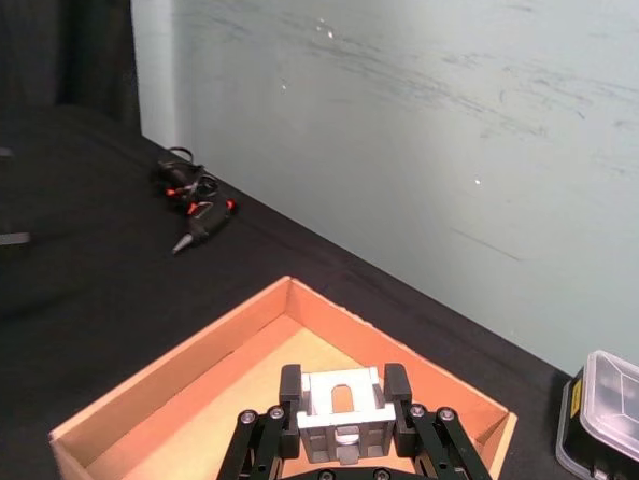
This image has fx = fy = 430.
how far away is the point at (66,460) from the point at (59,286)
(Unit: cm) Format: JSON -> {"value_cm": 18.4}
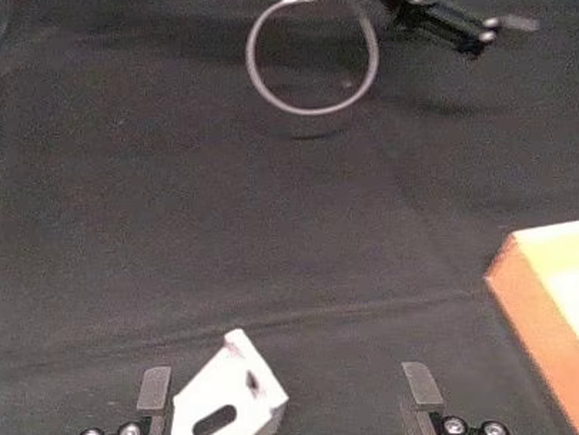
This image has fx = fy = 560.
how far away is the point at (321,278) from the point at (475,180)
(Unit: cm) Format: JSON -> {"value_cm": 13.2}
